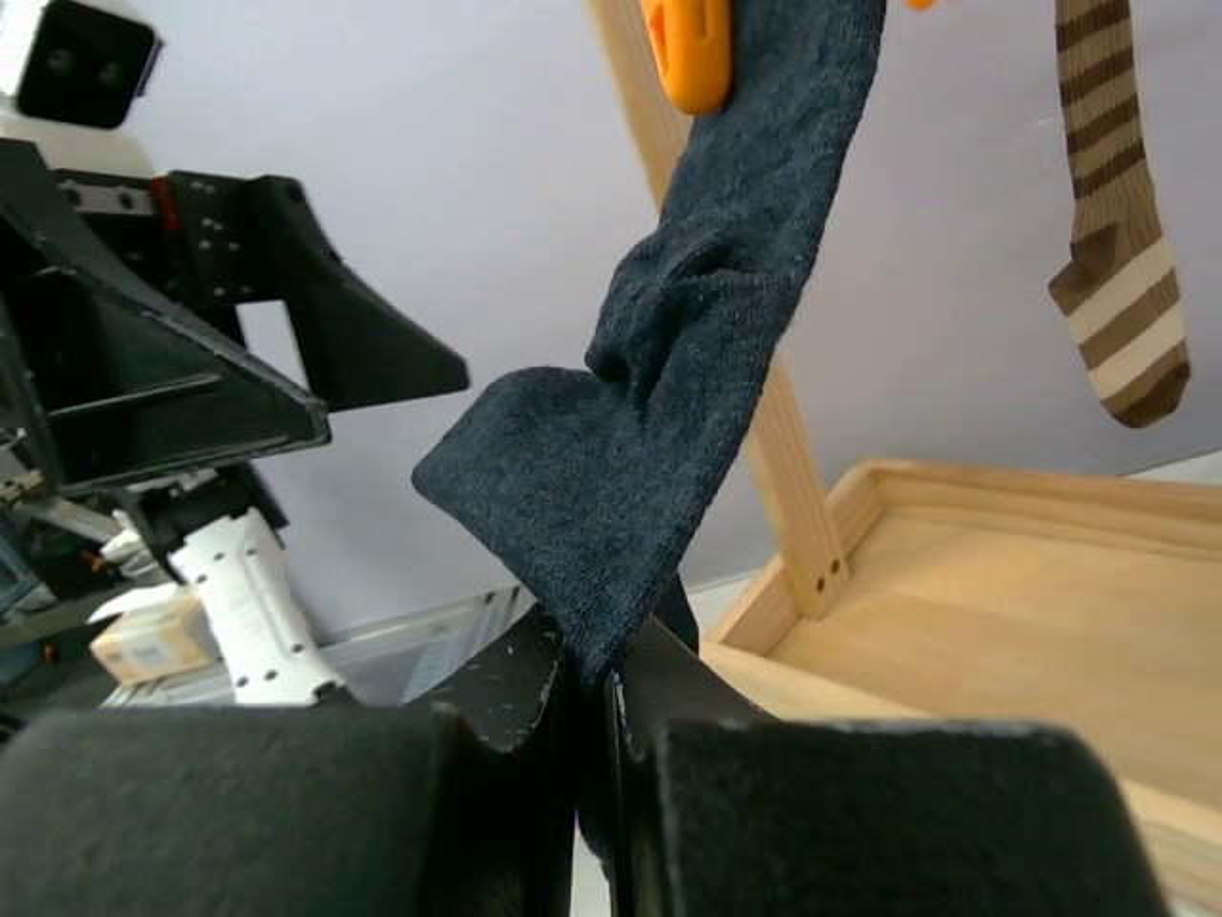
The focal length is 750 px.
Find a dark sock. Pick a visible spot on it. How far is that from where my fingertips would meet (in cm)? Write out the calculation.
Where the fingertips would meet: pixel (592, 566), depth: about 14.9 cm
Dark sock: pixel (587, 476), depth: about 11.6 cm
Forward = object depth - fingertip depth = 11.6 - 14.9 = -3.3 cm
Right of the fingertips: about 0.0 cm
Down from the fingertips: about -1.8 cm
Distance = sqrt(forward^2 + right^2 + down^2) = sqrt((-3.3)^2 + 0.0^2 + (-1.8)^2) = 3.8 cm
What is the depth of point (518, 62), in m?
0.520
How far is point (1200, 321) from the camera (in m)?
0.562
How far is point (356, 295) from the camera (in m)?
0.297
